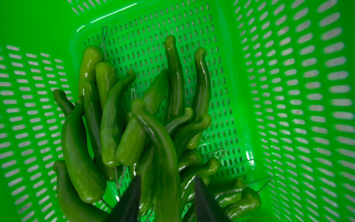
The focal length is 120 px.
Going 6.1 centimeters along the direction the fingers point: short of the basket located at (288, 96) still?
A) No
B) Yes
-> A
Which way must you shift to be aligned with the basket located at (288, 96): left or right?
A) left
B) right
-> B
